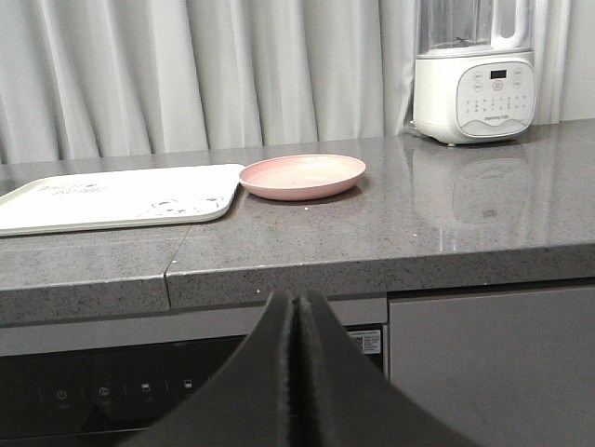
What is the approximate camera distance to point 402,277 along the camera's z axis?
475mm

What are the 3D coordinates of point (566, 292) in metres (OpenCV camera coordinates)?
(0.288, 0.089, 0.496)

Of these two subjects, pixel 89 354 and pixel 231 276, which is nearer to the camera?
pixel 231 276

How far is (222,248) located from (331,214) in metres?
0.155

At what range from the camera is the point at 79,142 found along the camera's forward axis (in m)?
1.070

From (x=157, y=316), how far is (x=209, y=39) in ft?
2.371

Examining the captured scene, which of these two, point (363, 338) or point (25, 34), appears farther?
point (25, 34)

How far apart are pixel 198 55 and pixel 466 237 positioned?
761 mm

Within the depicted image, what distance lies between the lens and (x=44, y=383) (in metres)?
0.522

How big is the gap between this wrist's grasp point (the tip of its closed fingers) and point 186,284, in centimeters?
37.2

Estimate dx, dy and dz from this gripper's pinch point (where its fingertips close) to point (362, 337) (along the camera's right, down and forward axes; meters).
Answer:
(0.073, 0.113, 0.398)

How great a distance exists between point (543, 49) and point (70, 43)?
1.034 meters

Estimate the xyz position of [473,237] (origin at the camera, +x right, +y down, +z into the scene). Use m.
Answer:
(0.190, 0.030, 0.497)

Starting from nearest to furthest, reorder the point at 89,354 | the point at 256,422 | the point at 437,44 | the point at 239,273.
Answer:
the point at 256,422
the point at 239,273
the point at 89,354
the point at 437,44

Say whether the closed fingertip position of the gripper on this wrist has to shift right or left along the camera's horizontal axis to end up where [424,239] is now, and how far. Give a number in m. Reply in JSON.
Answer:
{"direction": "right", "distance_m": 0.138}

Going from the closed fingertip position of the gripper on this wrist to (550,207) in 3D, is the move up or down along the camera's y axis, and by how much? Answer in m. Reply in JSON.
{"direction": "up", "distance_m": 0.034}

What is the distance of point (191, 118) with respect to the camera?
1.055 metres

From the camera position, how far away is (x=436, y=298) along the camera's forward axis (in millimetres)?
499

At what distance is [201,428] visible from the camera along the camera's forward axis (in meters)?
0.061

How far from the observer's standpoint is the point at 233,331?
50.8 centimetres

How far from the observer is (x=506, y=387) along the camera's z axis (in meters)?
0.539

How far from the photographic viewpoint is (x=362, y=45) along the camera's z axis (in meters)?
1.011

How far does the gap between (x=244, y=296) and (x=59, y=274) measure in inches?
7.80

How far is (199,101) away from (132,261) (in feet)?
2.025

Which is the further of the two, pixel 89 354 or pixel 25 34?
pixel 25 34

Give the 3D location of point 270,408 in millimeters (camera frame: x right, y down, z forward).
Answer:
(-4, 29, 67)

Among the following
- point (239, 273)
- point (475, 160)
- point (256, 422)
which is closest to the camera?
point (256, 422)
